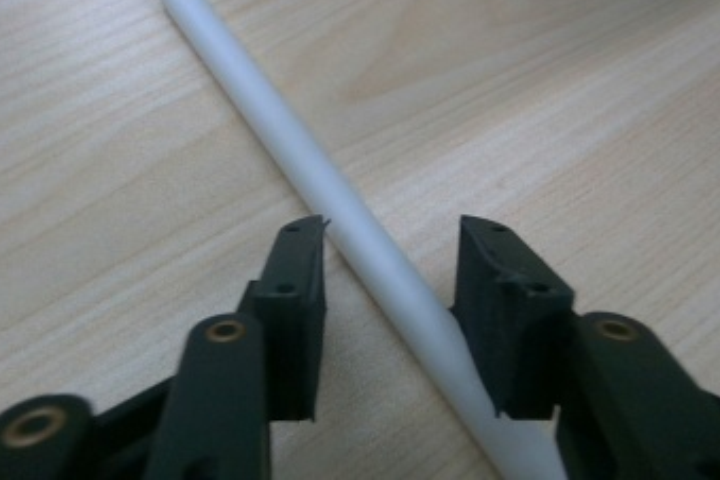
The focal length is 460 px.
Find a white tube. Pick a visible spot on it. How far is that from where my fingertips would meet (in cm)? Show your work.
Where the fingertips would meet: at (398, 251), depth: about 11.2 cm
White tube: at (521, 451), depth: about 8.1 cm
Forward = object depth - fingertip depth = 8.1 - 11.2 = -3.1 cm
Right of the fingertips: about 1.9 cm
Down from the fingertips: about 3.3 cm
Total distance = sqrt(forward^2 + right^2 + down^2) = sqrt((-3.1)^2 + 1.9^2 + 3.3^2) = 4.9 cm
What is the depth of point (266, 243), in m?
0.12
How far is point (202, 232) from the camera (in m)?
0.12
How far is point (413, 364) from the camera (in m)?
0.11
